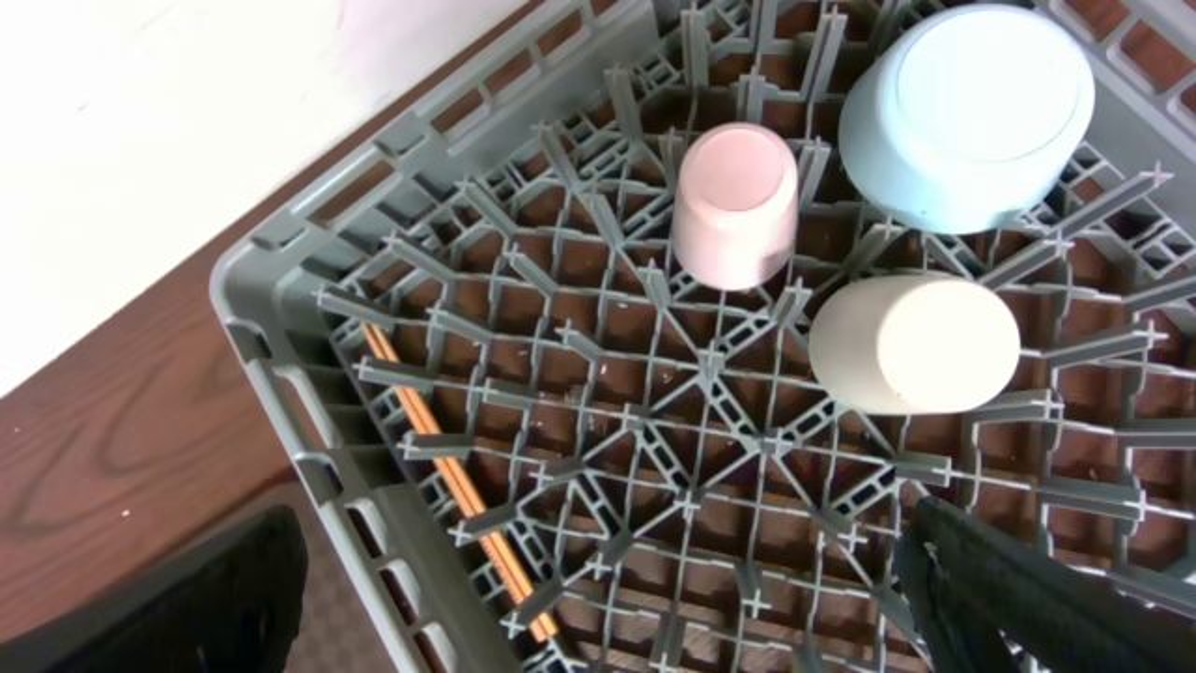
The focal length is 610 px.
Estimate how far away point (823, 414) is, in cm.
35.8
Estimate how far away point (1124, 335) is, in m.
0.294
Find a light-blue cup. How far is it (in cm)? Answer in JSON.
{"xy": [965, 120], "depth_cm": 29.1}
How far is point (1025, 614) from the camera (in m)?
0.069
